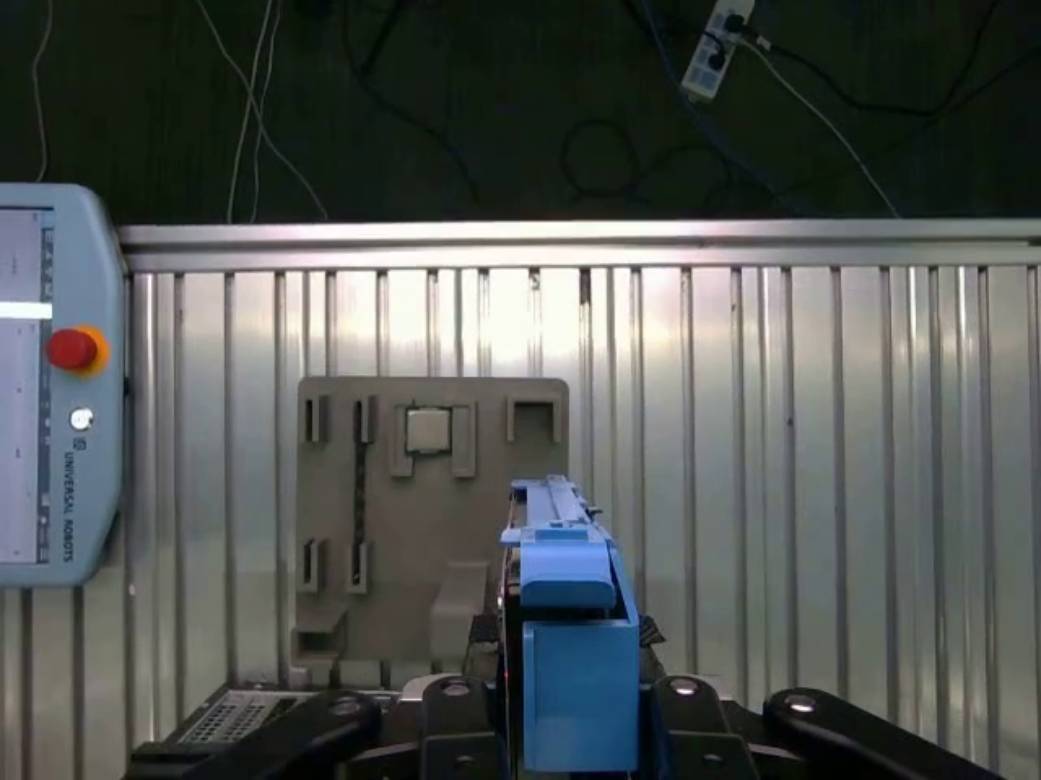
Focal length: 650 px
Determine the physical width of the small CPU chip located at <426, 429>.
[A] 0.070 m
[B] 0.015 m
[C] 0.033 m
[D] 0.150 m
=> [C] 0.033 m
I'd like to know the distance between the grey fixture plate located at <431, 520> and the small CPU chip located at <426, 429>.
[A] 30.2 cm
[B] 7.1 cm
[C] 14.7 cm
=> [B] 7.1 cm
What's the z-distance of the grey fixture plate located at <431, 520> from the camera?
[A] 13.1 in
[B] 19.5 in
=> [B] 19.5 in
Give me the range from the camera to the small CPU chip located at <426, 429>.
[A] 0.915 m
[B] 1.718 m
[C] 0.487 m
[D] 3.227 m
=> [C] 0.487 m
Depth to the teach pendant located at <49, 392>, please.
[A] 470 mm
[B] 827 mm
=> [A] 470 mm
